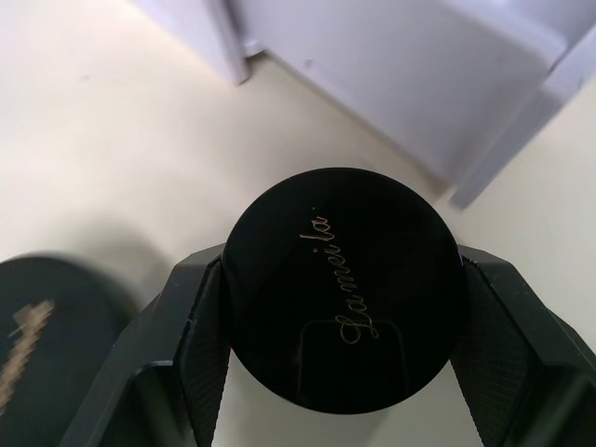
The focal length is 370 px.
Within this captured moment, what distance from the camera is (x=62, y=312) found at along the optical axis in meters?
0.090

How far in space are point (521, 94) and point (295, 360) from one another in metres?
0.067

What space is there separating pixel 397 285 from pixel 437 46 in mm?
49

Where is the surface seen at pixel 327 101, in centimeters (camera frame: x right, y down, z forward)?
(1.0, -4.4, 13.2)

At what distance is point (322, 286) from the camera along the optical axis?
2.96 inches

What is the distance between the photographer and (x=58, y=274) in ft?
0.307

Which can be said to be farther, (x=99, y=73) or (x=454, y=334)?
(x=99, y=73)

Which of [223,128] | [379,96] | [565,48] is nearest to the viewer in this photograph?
[565,48]

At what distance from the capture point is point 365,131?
12.6cm

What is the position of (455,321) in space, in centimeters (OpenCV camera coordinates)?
(3.2, 2.0, 7.4)

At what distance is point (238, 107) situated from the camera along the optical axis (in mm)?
135

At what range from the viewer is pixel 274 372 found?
0.072 m

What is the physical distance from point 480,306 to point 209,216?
84mm

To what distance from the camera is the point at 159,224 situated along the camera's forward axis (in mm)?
121

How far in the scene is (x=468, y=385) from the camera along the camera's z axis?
0.076 meters

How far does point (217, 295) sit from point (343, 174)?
37 millimetres

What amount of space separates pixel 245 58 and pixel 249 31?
1.2 centimetres

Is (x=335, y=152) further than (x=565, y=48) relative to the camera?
Yes

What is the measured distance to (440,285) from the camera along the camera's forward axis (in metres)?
0.075

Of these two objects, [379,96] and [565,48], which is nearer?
[565,48]

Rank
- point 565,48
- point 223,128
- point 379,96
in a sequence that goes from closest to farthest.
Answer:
point 565,48 → point 379,96 → point 223,128

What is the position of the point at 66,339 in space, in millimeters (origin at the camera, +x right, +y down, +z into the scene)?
(-56, 28, 88)

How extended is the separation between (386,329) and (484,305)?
0.063 ft
